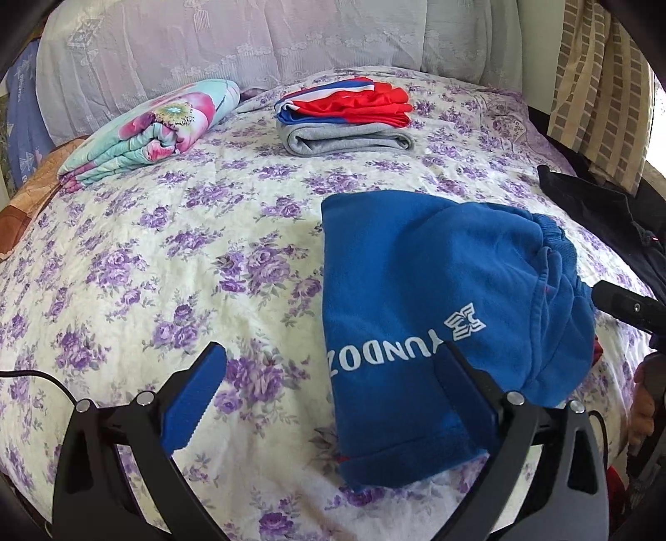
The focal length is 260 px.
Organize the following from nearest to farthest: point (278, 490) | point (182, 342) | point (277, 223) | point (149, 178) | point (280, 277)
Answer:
point (278, 490)
point (182, 342)
point (280, 277)
point (277, 223)
point (149, 178)

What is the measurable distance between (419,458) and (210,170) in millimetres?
405

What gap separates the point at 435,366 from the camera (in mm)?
103

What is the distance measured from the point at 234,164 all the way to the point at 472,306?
0.369m

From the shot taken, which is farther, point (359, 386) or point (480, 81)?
point (480, 81)

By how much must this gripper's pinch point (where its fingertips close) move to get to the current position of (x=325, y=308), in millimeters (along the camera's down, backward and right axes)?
(-16, -10, -2)

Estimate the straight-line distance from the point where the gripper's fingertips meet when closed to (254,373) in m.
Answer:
0.049

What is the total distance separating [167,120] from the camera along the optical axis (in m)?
0.334

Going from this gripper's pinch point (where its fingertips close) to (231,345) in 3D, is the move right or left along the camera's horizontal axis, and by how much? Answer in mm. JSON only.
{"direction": "left", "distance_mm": 62}

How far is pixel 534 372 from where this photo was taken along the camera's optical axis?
96 millimetres

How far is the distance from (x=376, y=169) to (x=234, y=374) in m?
0.300

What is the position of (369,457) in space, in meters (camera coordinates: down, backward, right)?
(0.079, -0.088, 0.017)

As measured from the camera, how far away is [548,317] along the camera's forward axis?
10.6cm

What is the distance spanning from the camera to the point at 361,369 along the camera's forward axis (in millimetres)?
114

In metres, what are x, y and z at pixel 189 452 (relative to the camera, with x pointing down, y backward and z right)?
(0.097, -0.098, -0.077)

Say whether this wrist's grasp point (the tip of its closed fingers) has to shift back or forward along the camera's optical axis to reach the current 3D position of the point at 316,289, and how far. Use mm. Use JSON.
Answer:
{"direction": "forward", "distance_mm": 50}

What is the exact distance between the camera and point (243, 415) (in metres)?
0.117

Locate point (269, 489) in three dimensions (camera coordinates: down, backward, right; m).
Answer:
(0.103, -0.087, -0.029)

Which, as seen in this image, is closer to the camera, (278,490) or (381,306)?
(278,490)

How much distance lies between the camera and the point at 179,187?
294mm

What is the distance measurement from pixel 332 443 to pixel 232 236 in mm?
194

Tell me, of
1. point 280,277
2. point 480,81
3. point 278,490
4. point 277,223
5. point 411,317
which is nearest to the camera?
point 278,490

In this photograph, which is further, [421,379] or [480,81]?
[480,81]

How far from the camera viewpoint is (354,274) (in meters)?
0.149

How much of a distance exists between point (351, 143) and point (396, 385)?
36.9 centimetres

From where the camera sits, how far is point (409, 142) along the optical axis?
39.5 centimetres

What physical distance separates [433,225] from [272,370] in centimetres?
13.1
